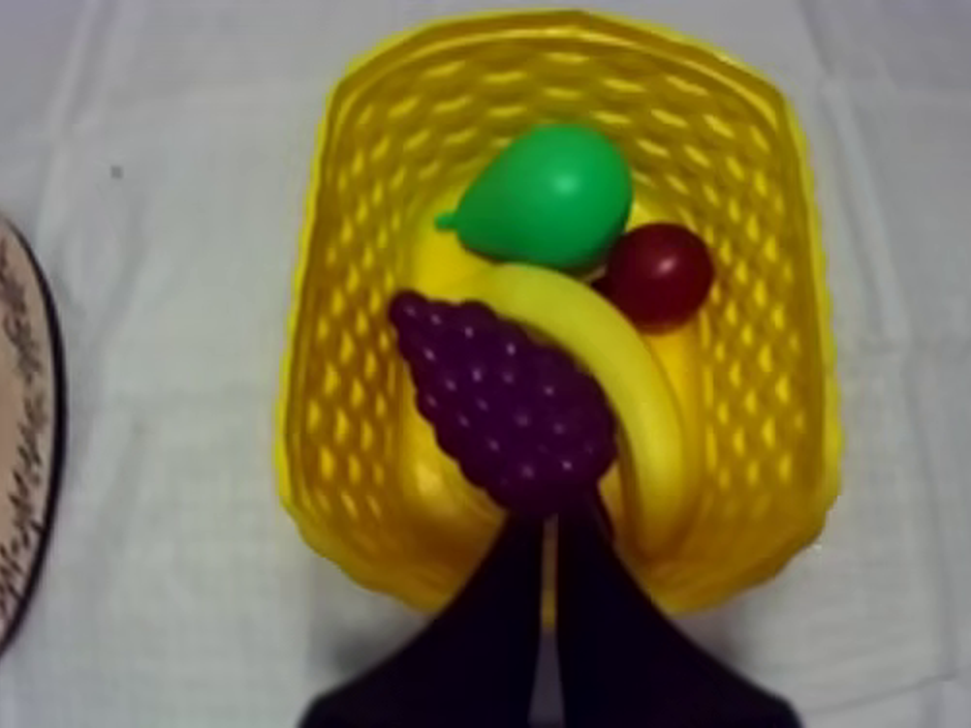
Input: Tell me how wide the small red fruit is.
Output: Roughly 44 mm
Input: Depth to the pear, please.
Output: Roughly 296 mm
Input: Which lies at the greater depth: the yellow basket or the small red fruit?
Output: The small red fruit
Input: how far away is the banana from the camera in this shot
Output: Roughly 291 mm
